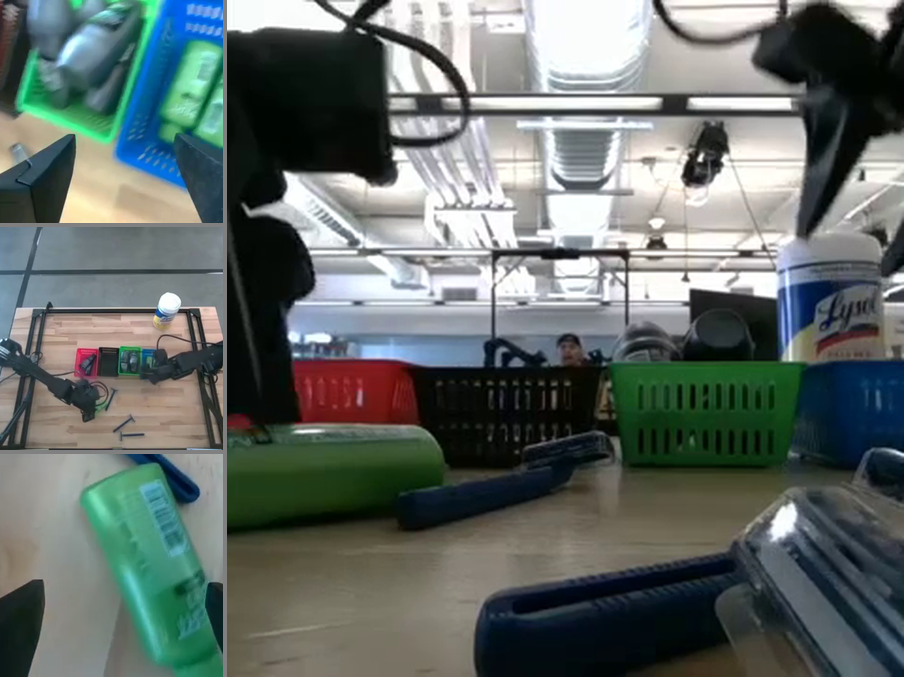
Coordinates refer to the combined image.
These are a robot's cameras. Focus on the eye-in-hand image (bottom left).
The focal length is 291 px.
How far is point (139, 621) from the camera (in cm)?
12.0
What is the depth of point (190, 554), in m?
0.120
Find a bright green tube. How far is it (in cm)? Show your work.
Position in the image: (156, 570)
Edges: (125, 601), (202, 568)
Apparent span = √((202 − 125)² + (601 − 568)²) = 84 px
Real span ≈ 3.5 cm
Depth = focal length × real span ÷ apparent span = 291 × 3.5 ÷ 84 = 12.1 cm
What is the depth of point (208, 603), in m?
0.107
